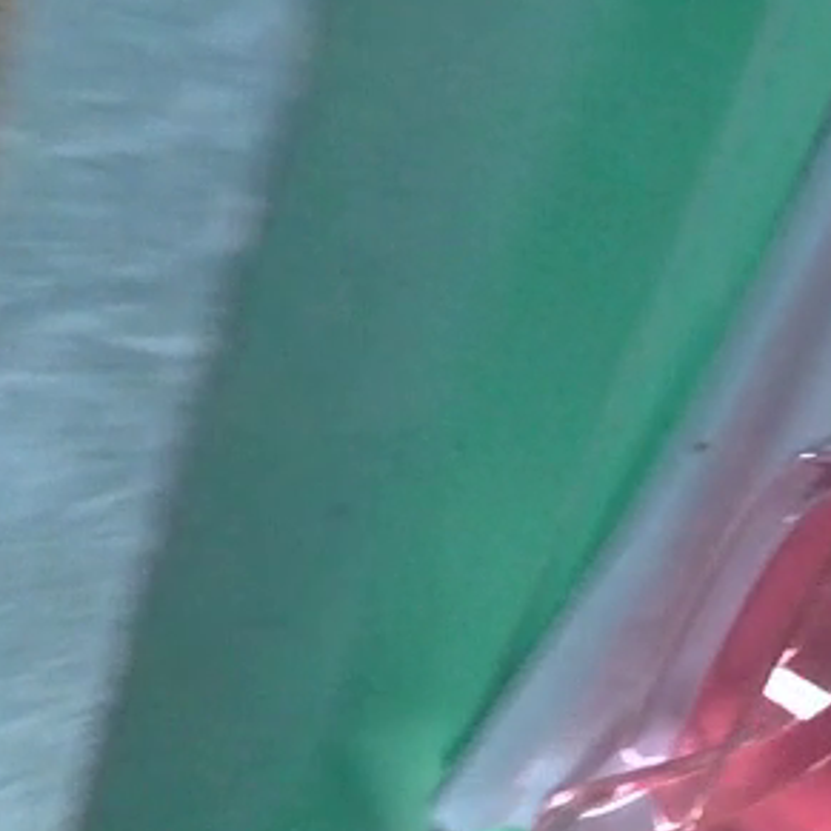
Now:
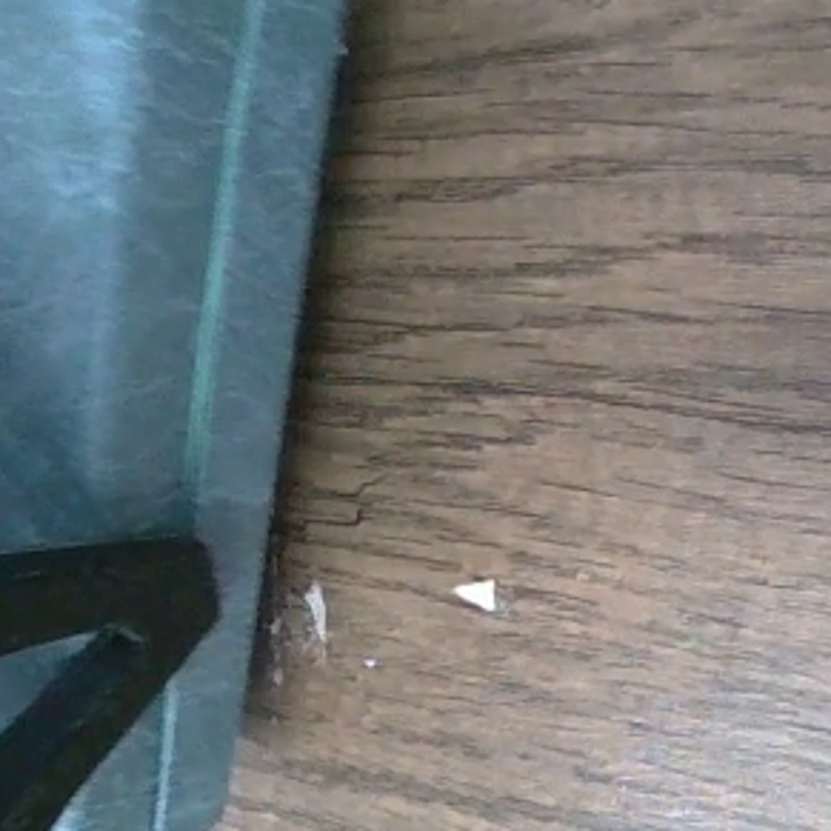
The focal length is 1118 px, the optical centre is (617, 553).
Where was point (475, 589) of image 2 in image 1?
out of view
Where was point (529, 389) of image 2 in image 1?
out of view
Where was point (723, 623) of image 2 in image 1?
out of view
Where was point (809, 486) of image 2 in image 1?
out of view
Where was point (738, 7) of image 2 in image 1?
out of view
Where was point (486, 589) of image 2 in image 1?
out of view
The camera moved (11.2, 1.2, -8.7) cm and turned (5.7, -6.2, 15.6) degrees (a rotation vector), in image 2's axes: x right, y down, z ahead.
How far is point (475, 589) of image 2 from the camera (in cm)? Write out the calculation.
In image 1: out of view, so can't triangulate
Depth ≈ 18.1 cm
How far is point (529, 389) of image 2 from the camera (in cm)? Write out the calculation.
In image 1: out of view, so can't triangulate
Depth ≈ 16.9 cm
